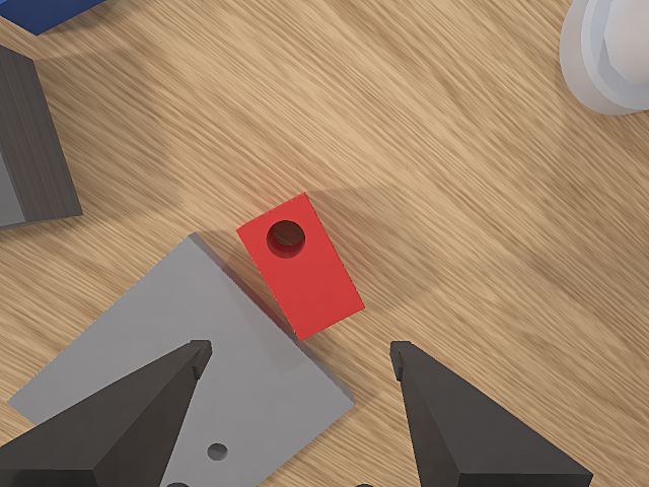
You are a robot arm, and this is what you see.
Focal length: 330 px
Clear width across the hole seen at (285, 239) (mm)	21
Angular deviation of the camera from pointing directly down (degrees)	11
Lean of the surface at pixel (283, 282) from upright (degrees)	90
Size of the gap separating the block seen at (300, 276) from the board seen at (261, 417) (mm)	12
